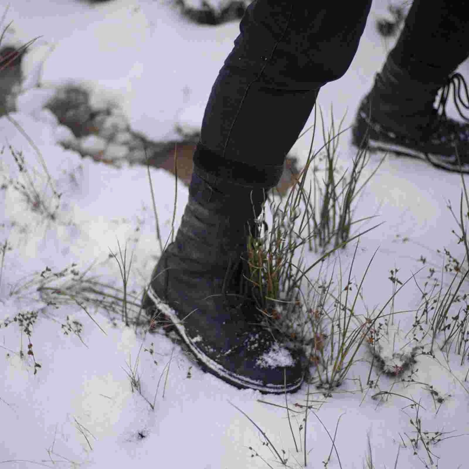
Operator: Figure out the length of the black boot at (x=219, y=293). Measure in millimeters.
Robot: 300
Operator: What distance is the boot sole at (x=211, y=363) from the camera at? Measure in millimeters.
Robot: 898
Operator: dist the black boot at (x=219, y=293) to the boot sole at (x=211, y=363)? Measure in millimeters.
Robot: 96
